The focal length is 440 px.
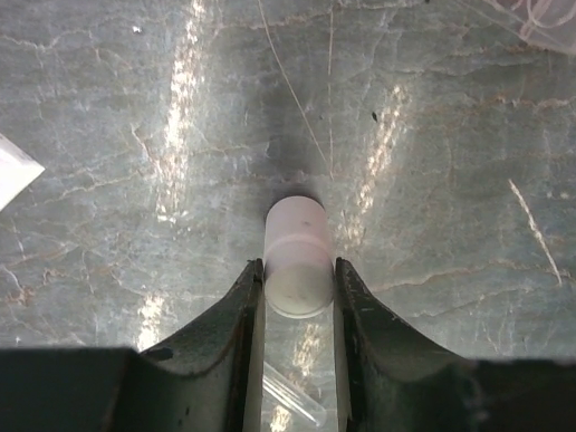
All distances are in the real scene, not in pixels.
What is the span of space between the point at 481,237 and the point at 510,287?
3.6cm

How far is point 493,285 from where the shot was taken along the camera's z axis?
0.204 metres

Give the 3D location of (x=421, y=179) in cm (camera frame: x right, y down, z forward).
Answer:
(5.4, -1.5, 17.6)

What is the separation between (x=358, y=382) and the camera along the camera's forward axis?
0.265 ft

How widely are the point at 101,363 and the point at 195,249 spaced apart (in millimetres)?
155

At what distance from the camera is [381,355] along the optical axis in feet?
0.232

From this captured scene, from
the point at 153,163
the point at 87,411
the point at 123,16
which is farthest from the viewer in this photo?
the point at 153,163

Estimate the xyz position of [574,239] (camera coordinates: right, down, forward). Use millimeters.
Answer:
(131, 11, 193)

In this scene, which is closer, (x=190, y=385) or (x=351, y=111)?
(x=190, y=385)

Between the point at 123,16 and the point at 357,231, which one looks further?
the point at 357,231

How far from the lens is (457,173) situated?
0.175 metres

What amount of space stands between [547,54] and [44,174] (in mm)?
193

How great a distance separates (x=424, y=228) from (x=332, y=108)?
0.222 feet

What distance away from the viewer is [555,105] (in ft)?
0.534

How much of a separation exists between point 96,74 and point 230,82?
0.150ft

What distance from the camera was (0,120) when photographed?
0.521 feet

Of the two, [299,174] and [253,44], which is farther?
[299,174]

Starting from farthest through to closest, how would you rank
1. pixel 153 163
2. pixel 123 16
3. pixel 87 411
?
pixel 153 163 > pixel 123 16 > pixel 87 411

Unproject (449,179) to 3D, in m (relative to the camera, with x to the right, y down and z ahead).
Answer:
(0.066, -0.015, 0.176)

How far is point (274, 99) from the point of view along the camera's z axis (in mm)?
158

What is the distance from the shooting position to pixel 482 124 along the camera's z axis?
0.543 ft

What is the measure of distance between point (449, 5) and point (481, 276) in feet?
0.395

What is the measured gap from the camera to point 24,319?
0.203 metres
